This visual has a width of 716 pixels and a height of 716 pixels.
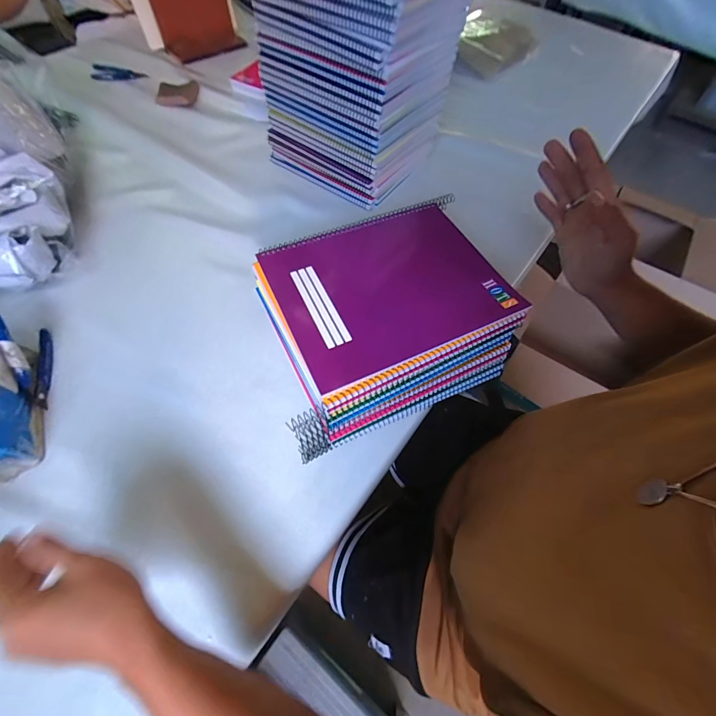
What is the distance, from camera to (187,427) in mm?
416

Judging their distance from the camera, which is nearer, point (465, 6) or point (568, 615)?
point (568, 615)

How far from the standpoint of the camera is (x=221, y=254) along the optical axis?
1.793ft

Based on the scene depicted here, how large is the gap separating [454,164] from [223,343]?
591mm

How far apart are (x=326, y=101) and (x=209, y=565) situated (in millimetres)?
645

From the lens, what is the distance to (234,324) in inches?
18.98

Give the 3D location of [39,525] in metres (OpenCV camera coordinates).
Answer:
(-0.324, 0.170, 0.346)

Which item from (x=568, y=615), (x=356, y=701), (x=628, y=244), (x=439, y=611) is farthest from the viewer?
(x=356, y=701)

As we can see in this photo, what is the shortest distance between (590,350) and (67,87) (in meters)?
1.565

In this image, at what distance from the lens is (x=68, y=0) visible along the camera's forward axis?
956 mm

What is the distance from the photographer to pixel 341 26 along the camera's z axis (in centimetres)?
44.6

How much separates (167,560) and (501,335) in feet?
1.396

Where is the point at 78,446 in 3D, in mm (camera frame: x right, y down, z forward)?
(-325, 103, 396)

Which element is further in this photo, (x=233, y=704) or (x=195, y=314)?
(x=195, y=314)

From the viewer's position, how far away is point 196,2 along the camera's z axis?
0.896m

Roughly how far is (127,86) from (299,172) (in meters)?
0.506

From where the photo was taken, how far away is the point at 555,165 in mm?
351

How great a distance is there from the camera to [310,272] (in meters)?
0.387

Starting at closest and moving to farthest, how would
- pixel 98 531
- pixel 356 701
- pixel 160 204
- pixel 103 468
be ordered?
1. pixel 98 531
2. pixel 103 468
3. pixel 160 204
4. pixel 356 701

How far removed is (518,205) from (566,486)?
0.549 meters

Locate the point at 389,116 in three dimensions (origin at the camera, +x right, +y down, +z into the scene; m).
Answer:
(0.047, -0.362, 0.510)

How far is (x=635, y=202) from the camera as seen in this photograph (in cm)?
116.0

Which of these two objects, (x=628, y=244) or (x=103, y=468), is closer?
(x=628, y=244)
